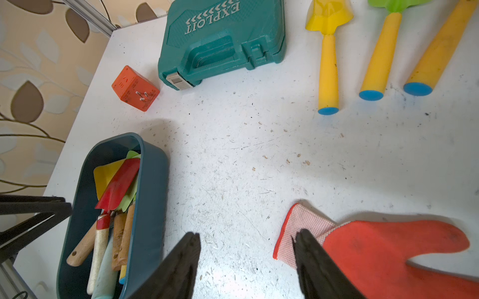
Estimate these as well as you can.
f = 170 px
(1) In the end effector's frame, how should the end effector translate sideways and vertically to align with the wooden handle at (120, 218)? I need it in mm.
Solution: left: 210 / down: 141
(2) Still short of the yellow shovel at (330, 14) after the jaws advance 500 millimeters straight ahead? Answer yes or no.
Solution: no
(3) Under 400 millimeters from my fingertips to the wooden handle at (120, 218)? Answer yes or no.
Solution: yes
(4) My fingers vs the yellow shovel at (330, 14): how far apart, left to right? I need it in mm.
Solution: right: 123
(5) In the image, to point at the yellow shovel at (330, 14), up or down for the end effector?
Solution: up
